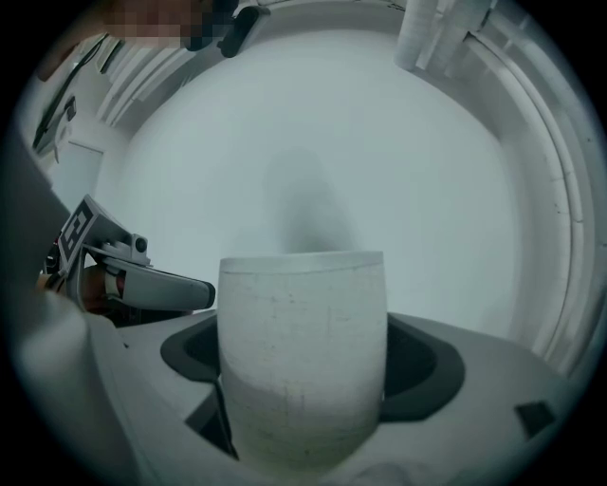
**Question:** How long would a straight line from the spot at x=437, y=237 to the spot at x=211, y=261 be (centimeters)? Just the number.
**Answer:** 86.2

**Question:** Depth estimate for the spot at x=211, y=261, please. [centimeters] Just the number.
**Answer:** 51.8

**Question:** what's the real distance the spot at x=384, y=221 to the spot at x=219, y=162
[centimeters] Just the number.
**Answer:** 68.7

